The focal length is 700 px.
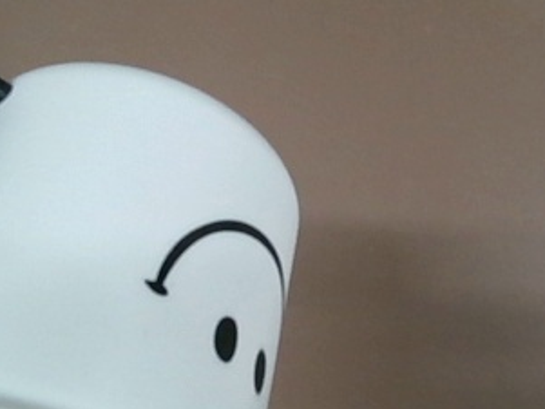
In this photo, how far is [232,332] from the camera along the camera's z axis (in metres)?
0.13

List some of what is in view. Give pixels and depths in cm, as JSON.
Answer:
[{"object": "cup", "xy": [104, 274], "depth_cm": 12.1}]

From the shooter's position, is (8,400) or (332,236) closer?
(8,400)

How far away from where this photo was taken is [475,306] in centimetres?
44.8

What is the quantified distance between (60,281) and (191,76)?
36.8cm

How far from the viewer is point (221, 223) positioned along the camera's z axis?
137 mm

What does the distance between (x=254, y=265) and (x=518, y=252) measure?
0.35 metres

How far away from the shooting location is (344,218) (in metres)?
0.46

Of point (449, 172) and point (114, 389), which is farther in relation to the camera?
point (449, 172)

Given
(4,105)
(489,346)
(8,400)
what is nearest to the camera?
(8,400)

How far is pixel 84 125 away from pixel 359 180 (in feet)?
1.10

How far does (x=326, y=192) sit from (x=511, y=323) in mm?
146

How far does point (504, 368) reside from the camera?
1.454 ft

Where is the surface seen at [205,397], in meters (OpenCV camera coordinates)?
(-0.012, 0.035, 0.125)

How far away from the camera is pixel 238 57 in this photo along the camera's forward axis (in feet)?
1.55

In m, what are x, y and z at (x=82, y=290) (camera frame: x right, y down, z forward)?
(-0.032, 0.015, 0.118)

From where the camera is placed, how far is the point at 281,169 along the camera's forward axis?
0.16m

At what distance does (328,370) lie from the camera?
17.62 inches
